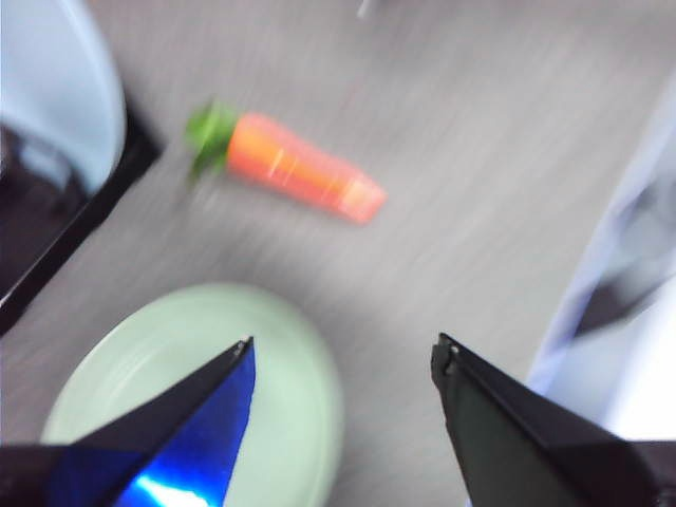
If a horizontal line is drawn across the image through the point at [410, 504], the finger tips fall above it.
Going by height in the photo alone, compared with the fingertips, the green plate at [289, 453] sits lower.
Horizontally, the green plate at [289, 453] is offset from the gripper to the left.
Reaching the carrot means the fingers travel 8 cm to the left, 1 cm up and 31 cm forward.
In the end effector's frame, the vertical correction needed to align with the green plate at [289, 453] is 17 cm down.
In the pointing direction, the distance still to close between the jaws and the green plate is 15 cm.
